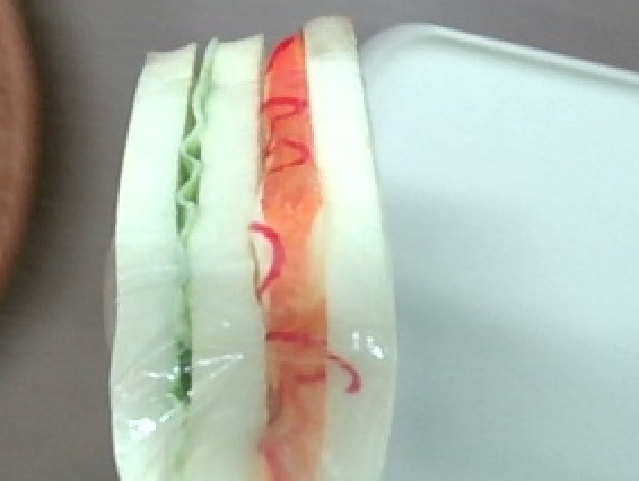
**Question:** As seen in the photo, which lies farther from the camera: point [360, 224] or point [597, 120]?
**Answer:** point [597, 120]

